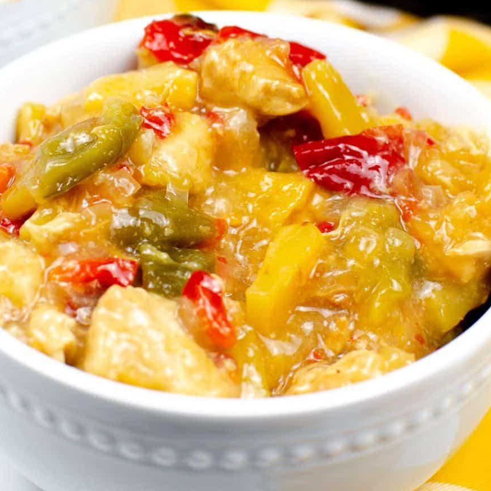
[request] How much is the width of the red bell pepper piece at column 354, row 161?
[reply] 1.3 cm
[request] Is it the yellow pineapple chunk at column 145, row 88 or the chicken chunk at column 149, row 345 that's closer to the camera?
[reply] The chicken chunk
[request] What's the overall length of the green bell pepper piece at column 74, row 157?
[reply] 3.5 cm
